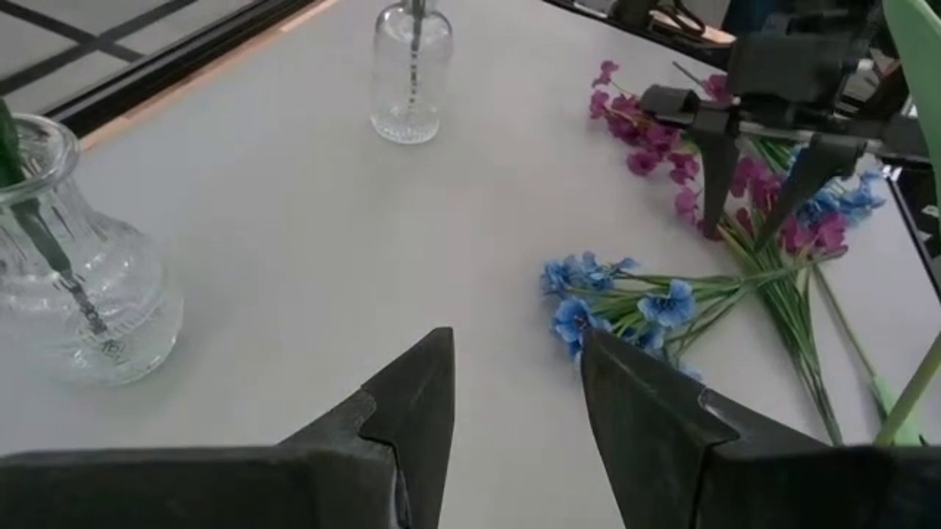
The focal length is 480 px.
Operator: To line the blue bloom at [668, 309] up vertically with the vase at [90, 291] in the picture, must the blue bloom slide to the right?
[A] no
[B] yes
Robot: A
Operator: In the camera view, does sliding the vase toward the blue bloom mean moving it left or right?
[A] left
[B] right
Robot: B
